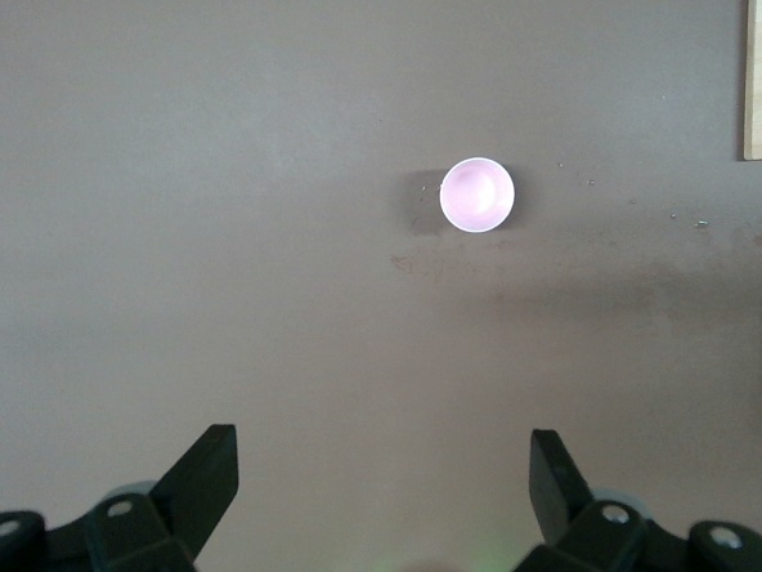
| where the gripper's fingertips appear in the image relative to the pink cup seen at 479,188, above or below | Below. |
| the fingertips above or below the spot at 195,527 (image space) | Above. |
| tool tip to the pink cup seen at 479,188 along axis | 0.416 m. |
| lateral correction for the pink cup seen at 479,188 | Right. |
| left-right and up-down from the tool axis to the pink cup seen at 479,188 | Right by 0.082 m; up by 0.117 m. |
